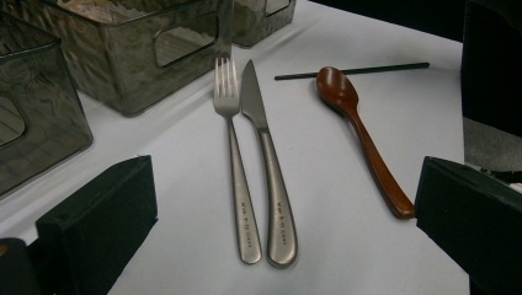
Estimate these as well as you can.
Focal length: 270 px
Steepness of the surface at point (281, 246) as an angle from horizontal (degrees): 5 deg
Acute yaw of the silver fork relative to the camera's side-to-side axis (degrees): 82 deg
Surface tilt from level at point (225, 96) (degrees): 3 deg
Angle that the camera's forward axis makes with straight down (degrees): 45 deg
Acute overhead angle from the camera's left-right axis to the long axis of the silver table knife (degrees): 81 deg
